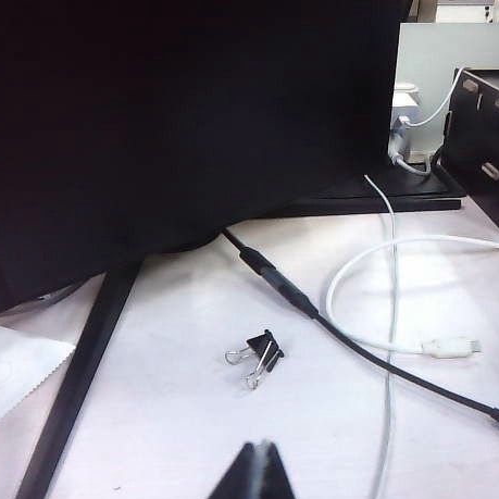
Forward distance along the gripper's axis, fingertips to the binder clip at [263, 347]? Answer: 18 cm more.
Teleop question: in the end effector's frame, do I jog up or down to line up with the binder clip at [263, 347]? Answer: Go down.
